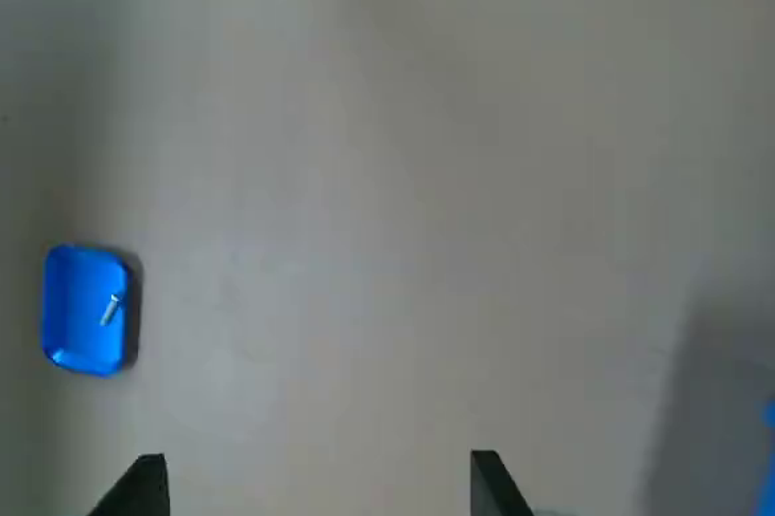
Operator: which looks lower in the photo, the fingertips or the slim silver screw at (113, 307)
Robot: In the photo, the fingertips appear lower than the slim silver screw at (113, 307).
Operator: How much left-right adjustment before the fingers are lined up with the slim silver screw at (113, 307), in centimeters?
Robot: Approximately 19.4 centimeters left.
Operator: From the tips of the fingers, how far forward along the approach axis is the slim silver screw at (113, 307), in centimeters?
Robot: 27.8 centimeters from the fingertips.
